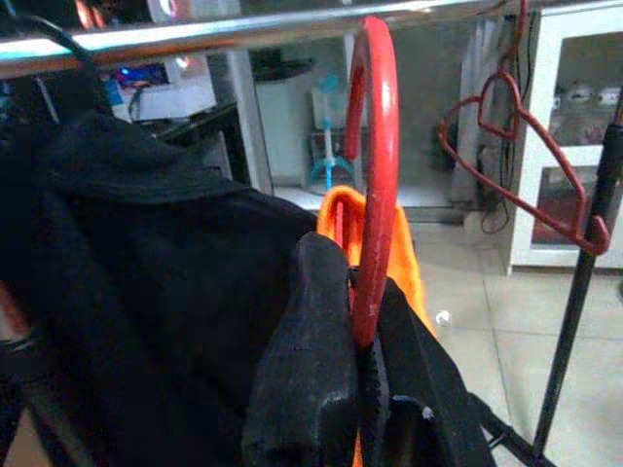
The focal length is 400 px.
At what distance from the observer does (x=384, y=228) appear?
0.202 ft

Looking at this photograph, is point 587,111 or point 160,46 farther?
point 587,111

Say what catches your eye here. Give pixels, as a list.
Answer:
- empty red wire hanger (516, 165)
- black garment (127, 253)

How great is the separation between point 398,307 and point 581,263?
749 mm

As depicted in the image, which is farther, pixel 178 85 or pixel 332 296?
pixel 178 85

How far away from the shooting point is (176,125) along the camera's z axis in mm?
1106

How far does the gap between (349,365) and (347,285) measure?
0.81 inches

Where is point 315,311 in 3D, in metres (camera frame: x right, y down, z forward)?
(0.000, 0.014, 0.068)

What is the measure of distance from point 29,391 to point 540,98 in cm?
126.4

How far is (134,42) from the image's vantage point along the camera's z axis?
217 millimetres

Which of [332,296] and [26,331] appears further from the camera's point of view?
[26,331]

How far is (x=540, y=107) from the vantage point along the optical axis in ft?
3.621

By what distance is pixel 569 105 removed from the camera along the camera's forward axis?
43.10 inches

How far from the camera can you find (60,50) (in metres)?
0.204

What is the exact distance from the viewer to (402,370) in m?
0.062

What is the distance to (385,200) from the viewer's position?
6.0 cm

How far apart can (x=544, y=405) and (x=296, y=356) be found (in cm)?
91.9

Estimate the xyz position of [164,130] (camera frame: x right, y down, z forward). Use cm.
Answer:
(-41.2, -27.8, 107.5)
